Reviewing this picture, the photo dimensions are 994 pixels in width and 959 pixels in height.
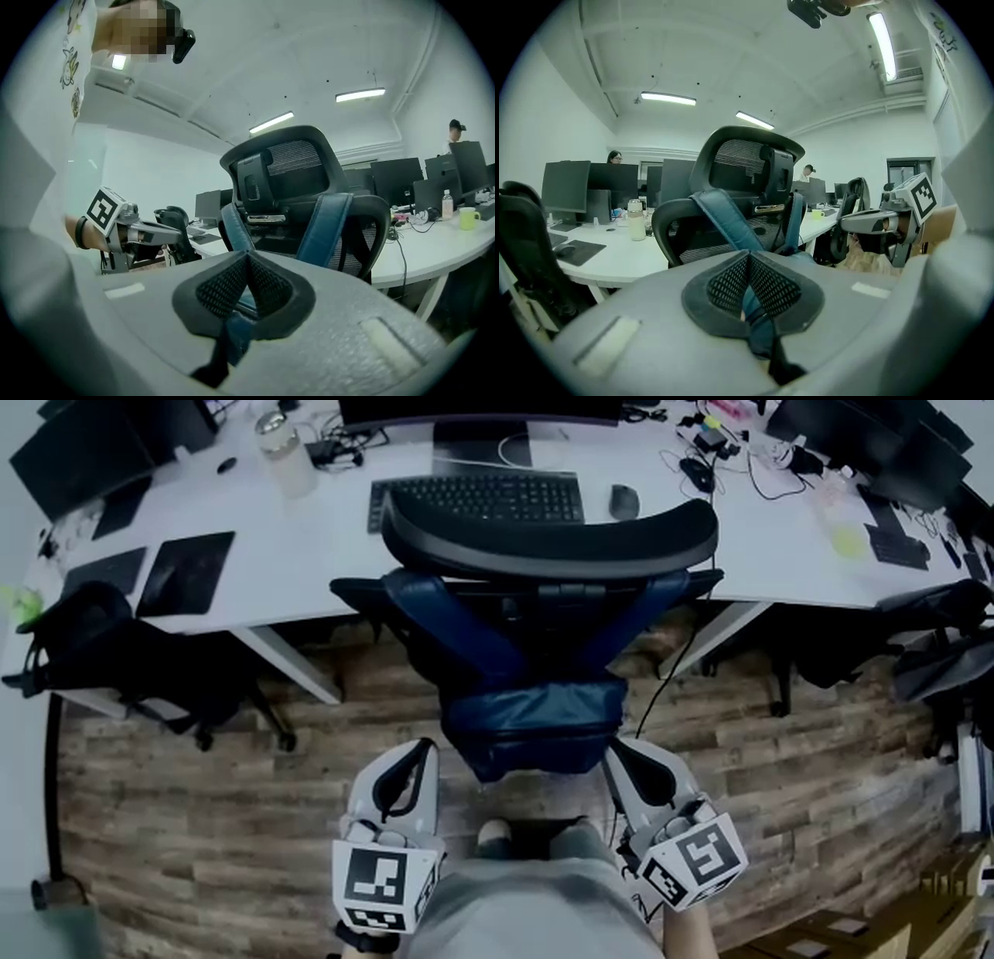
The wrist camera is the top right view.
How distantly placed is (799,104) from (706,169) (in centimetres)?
340.2

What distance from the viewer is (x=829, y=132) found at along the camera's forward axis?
7.634ft

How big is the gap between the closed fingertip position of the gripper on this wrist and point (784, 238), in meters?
0.247

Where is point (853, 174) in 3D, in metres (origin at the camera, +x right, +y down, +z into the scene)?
(2.292, -0.449, 2.022)

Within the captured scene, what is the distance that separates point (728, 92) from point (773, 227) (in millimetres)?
3121

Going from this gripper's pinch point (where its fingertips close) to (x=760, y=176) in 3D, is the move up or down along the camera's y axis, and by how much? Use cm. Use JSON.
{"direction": "up", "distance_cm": 10.0}

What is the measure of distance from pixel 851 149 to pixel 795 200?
2.886 meters

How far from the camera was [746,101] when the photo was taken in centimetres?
244.1

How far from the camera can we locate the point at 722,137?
22.2cm

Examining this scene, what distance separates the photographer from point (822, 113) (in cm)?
236.8

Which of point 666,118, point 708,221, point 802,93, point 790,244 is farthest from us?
point 666,118

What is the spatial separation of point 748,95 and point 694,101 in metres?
1.253

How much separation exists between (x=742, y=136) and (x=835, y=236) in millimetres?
1192

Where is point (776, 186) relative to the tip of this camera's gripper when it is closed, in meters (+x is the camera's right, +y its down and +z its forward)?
(0.055, -0.073, 0.136)

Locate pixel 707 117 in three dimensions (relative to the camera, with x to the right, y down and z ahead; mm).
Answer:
(-1178, -2274, 2939)

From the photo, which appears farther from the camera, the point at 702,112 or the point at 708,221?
the point at 702,112

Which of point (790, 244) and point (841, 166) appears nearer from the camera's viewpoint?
point (790, 244)

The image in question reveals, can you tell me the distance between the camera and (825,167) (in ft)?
8.307

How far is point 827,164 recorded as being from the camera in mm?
2493

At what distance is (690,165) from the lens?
629mm

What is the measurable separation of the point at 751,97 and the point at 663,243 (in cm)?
324.7

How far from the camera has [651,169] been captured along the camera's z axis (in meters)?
0.806

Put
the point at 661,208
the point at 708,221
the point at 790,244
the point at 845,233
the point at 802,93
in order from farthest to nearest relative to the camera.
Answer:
the point at 802,93
the point at 845,233
the point at 790,244
the point at 708,221
the point at 661,208

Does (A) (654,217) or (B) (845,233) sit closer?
(A) (654,217)

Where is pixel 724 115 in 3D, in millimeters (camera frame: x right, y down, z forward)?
(-668, -2317, 2915)

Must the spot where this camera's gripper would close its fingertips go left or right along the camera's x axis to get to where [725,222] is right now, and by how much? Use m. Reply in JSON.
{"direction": "left", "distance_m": 0.052}

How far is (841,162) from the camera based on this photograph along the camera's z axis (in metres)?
2.196
